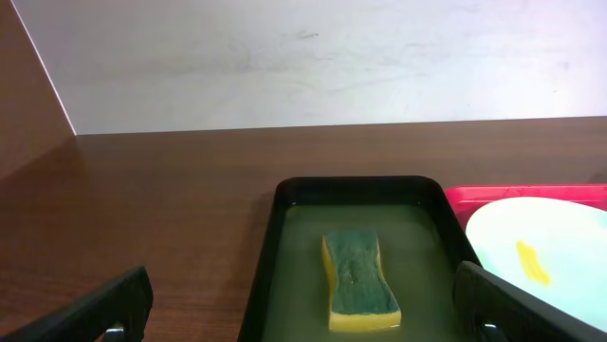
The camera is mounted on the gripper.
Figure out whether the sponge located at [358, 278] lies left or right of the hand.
Right.
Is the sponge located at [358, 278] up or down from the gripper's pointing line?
Down.
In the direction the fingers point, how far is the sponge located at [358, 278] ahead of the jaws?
122 mm.
